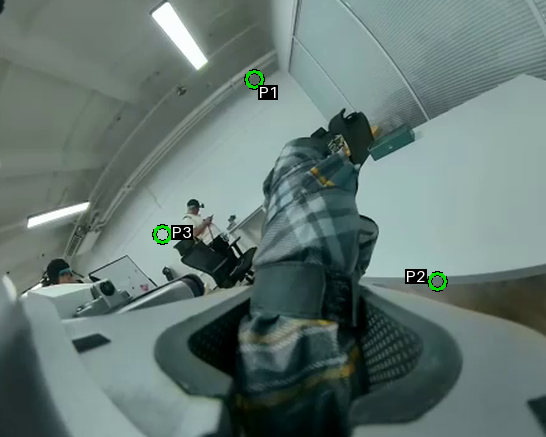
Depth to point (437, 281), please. 0.24 m
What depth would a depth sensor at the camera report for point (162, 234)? 3.85 m
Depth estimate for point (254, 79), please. 2.97 m
